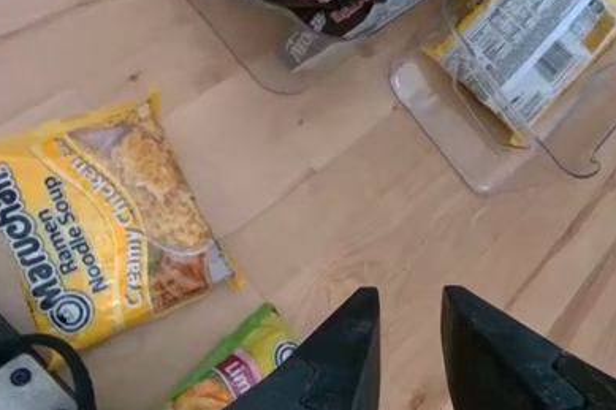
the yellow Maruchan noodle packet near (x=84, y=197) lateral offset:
left by 17.0 centimetres
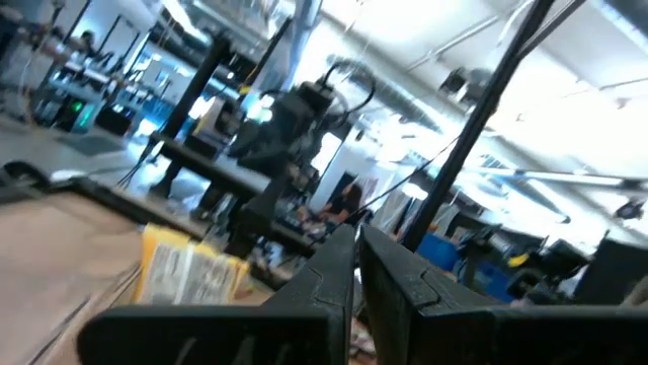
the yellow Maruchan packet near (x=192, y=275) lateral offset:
left by 16.3 centimetres
